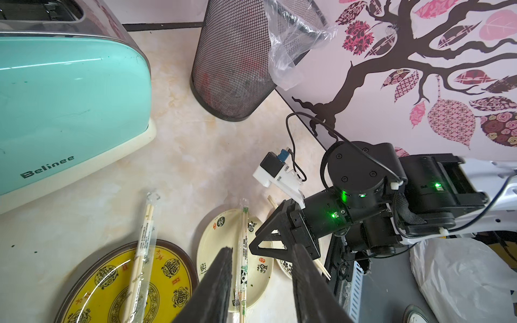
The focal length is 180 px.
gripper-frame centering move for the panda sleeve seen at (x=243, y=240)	Left: 3.1 cm, down: 19.6 cm.
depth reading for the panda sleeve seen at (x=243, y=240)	33.6 cm.
